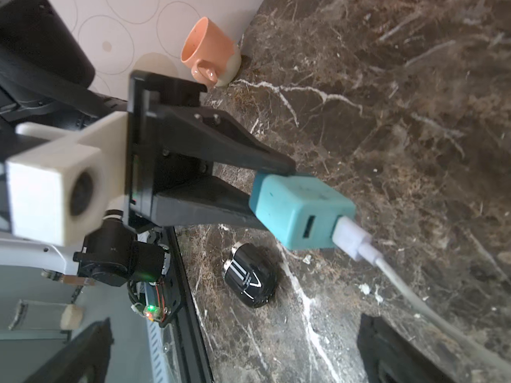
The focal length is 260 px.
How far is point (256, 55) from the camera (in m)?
0.489
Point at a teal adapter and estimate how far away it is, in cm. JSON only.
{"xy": [297, 205], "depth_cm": 11.9}
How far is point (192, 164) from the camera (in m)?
0.189
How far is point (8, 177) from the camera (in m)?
0.088
